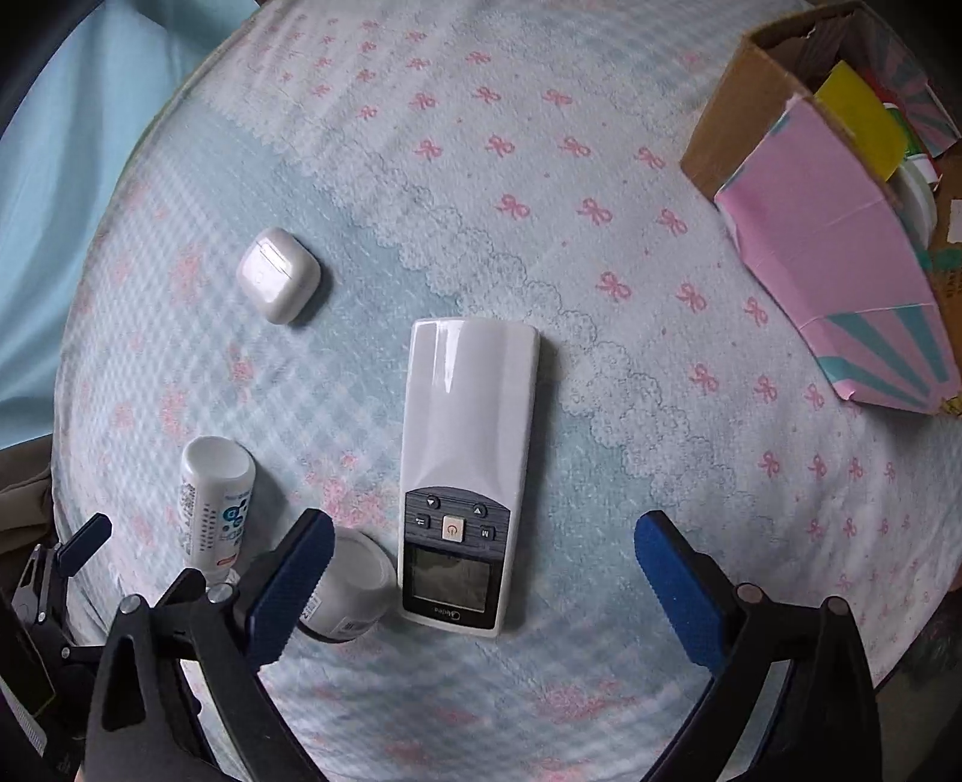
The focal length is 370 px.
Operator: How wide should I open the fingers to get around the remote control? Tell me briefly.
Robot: About 5.7 centimetres across.
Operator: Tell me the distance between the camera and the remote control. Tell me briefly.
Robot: Looks like 15.9 centimetres.
